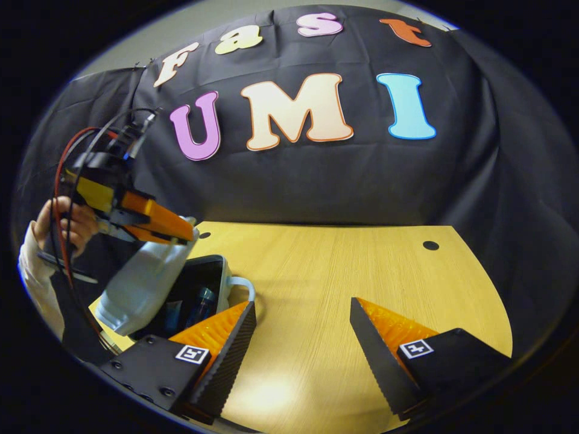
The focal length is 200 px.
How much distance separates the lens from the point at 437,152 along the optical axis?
0.479 m

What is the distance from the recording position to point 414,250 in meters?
0.487

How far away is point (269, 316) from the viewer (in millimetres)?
362

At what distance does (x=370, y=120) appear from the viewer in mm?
517

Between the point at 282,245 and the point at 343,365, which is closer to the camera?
the point at 343,365

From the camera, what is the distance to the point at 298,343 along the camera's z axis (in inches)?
11.28

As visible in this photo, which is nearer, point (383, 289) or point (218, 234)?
point (383, 289)

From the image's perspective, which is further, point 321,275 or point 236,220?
point 236,220

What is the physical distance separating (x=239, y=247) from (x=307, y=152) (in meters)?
0.439

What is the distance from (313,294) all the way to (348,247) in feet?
0.732

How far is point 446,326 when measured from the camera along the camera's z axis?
0.224 m

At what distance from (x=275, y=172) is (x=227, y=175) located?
205mm

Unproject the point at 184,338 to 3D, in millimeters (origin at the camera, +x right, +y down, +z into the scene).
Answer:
(-61, 76, 77)

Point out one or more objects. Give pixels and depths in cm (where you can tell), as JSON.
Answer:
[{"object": "wooden table", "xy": [337, 272], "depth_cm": 47.4}, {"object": "white sleeve", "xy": [35, 272]}, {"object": "lid", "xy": [141, 283]}]

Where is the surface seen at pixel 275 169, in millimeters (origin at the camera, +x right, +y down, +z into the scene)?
(-52, -192, 676)

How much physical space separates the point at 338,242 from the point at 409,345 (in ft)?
1.831

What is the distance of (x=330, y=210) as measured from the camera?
2.251ft

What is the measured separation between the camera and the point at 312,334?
30.4 cm
